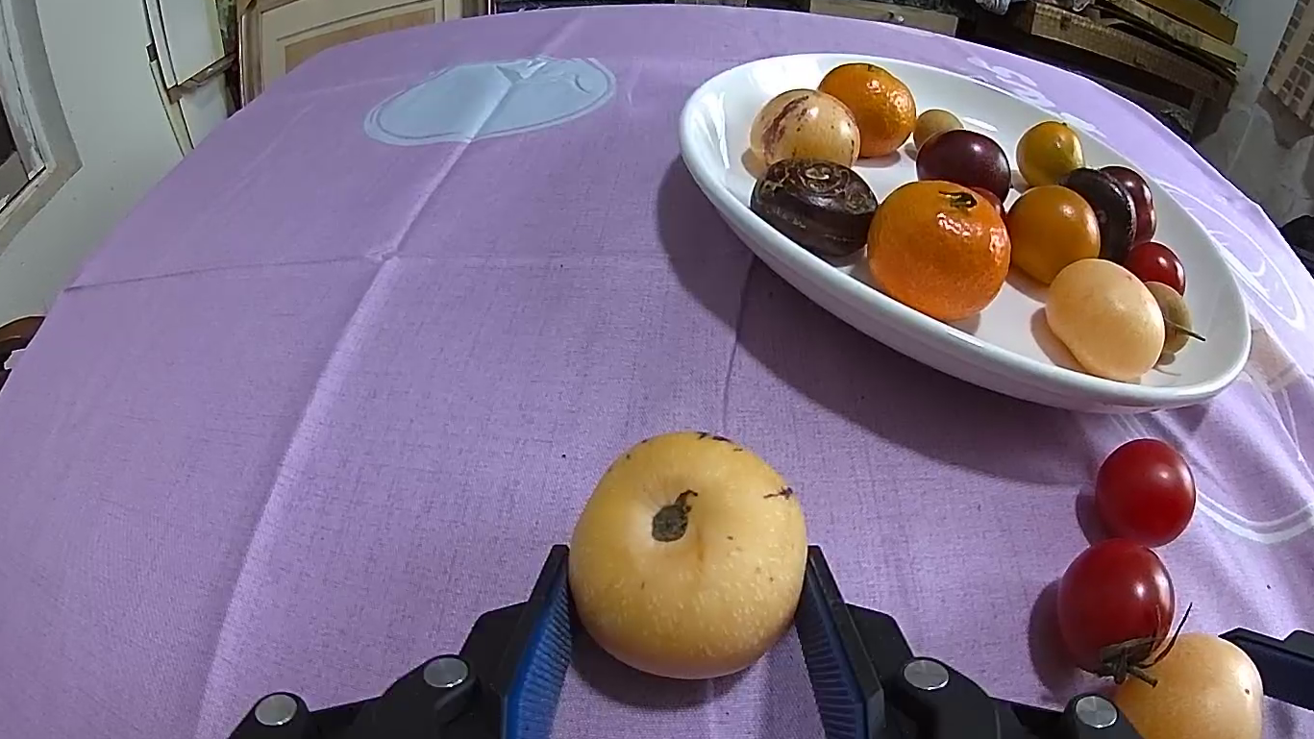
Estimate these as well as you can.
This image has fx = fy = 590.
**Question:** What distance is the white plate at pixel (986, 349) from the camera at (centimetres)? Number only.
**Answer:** 12.8

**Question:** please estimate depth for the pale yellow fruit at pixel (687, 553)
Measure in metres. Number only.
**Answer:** 0.099

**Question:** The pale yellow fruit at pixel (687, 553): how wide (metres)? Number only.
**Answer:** 0.043

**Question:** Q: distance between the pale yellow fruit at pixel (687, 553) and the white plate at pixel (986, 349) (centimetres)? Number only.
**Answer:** 8.7

